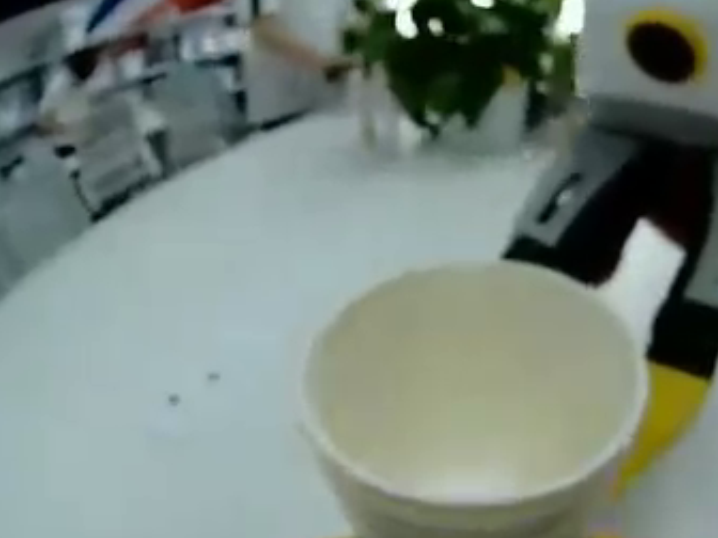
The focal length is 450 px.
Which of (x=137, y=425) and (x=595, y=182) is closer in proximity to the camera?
(x=595, y=182)

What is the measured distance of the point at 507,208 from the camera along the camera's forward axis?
0.47 metres

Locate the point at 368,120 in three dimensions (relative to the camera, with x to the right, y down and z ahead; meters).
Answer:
(0.007, -0.243, 0.719)

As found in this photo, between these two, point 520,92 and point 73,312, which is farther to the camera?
point 520,92

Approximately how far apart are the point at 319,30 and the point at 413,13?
84.9 centimetres

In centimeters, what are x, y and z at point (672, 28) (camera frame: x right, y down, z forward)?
(9.1, -8.3, 10.5)

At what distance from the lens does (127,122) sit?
2421mm

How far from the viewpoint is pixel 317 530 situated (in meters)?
0.19

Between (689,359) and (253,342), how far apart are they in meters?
0.29

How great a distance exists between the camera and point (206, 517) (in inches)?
8.08

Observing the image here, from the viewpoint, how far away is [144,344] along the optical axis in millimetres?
365

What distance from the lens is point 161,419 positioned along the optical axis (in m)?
0.28

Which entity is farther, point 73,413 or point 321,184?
point 321,184

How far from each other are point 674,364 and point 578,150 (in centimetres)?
9.4

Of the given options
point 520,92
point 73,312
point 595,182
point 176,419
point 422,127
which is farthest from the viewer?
point 422,127

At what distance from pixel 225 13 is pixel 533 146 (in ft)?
17.86

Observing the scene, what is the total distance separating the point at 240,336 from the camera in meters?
0.34

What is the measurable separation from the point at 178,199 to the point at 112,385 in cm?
49.8

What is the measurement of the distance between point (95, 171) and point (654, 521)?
2.77 m

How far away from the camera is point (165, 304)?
420 millimetres

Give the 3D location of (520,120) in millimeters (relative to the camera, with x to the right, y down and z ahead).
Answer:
(238, -240, 656)

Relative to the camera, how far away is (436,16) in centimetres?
54.6

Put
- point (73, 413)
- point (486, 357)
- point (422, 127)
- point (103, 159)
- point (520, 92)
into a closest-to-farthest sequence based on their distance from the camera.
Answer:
point (486, 357)
point (73, 413)
point (520, 92)
point (422, 127)
point (103, 159)
